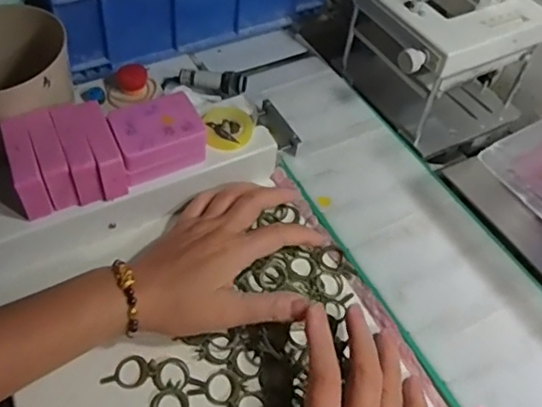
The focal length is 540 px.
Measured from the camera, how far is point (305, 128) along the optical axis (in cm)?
51.6

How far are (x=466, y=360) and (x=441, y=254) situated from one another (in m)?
0.082

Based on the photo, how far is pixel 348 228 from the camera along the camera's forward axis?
462 mm

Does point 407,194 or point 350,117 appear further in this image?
point 350,117

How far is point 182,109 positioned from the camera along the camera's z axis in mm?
428

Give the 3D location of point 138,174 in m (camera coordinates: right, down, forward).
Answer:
(-0.104, -0.024, 0.414)

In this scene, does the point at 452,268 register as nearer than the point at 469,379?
No

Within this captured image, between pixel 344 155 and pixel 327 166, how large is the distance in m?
0.021

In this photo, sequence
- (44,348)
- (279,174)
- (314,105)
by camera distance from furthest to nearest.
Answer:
(314,105) → (279,174) → (44,348)

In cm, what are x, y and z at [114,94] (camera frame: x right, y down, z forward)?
(-14.9, -10.4, 49.3)

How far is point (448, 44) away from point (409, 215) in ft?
0.482

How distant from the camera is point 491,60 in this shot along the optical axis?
1.598 feet

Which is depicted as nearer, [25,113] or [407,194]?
[25,113]

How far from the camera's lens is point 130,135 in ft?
1.333

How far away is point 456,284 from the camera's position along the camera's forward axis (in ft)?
1.422

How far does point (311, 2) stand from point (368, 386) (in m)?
0.442

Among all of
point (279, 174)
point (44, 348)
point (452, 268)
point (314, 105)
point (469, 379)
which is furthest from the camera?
point (314, 105)

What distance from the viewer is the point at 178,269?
385 millimetres

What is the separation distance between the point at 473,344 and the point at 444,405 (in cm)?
4.7

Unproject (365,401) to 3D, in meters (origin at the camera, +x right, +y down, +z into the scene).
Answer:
(0.055, 0.117, 0.353)

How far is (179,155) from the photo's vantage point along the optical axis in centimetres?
42.4

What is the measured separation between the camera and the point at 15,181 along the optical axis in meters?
0.361

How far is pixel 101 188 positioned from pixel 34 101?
0.087m
